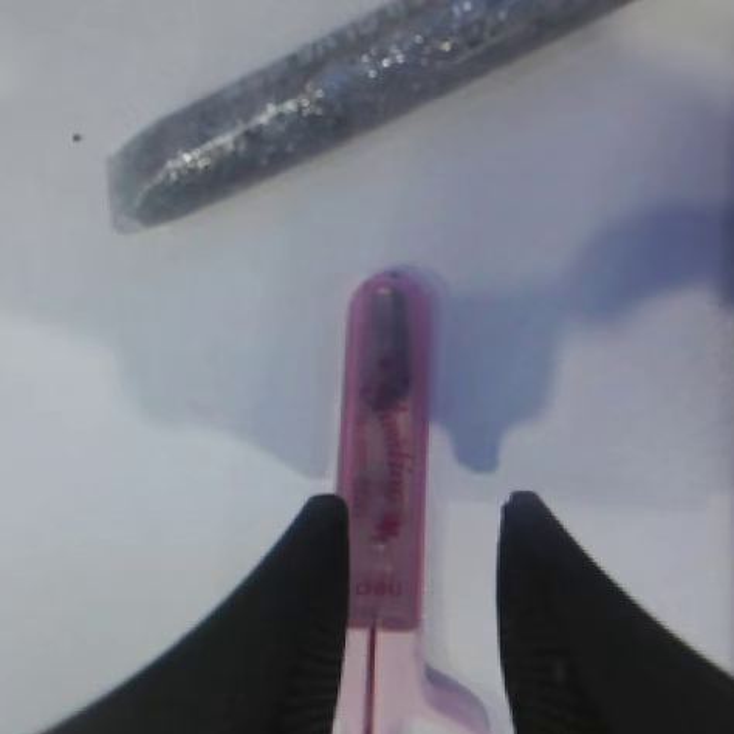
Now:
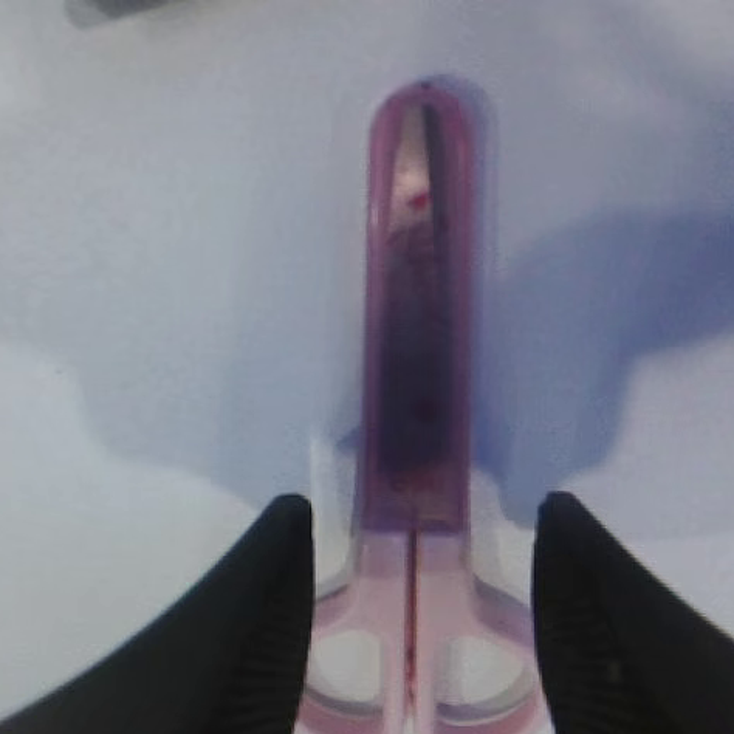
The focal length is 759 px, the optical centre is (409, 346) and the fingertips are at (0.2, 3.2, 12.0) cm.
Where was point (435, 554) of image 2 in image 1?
[392, 649]
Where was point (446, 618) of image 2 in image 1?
[400, 702]
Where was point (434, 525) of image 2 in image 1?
[392, 622]
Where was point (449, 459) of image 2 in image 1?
[407, 565]
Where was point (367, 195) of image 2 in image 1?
[345, 357]
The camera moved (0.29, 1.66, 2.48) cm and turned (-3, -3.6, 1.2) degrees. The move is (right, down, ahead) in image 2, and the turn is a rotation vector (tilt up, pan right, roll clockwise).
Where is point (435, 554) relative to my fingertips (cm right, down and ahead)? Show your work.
In image 1: (392, 649)
Lens distortion: small
With the camera's turn undone = (392, 649) rotated by (3, 3.6, -1.2) degrees = (445, 604)
Parallax in y = 604 − 554 = 50 px
Pixels from centre = 604 − 346 = 258 px
Depth = (focal length × move down − pixels from centre × move ahead) / parallax = (759 × 1.66 − 258 × 2.48) / 50 = (1259.94 − 639.84) / 50 = 620.1 / 50 = 12.4 cm
Right of the camera = (x − centre x) × depth / focal length = (435 − 409) × 12.4 / 759 = 0.4 cm
Down from the camera = (y − centre y) × depth / focal length = (554 − 346) × 12.4 / 759 = 3.4 cm
From the fingertips = (right, down, depth) − fingertips = (0.4, 3.4, 12.4) − (0.2, 3.2, 12.0) = (0.2, 0.2, 0.4) cm
Would the fingertips close on that exact spot? yes
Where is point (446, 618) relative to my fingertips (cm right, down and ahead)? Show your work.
In image 1: (400, 702)
Lens distortion: small
With the camera's turn undone = (400, 702) rotated by (3, 3.6, -1.2) degrees = (454, 655)
Parallax in y = 655 − 618 = 37 px
Pixels from centre = 655 − 346 = 309 px
Depth = (focal length × move down − pixels from centre × move ahead) / parallax = (759 × 1.66 − 309 × 2.48) / 37 = (1259.94 − 766.32) / 37 = 493.62 / 37 = 13.3 cm
Right of the camera = (x − centre x) × depth / focal length = (446 − 409) × 13.3 / 759 = 0.6 cm
Down from the camera = (y − centre y) × depth / focal length = (618 − 346) × 13.3 / 759 = 4.8 cm
From the fingertips = (right, down, depth) − fingertips = (0.6, 4.8, 13.3) − (0.2, 3.2, 12.0) = (0.4, 1.6, 1.3) cm
Would the fingertips close on that exact spot? no
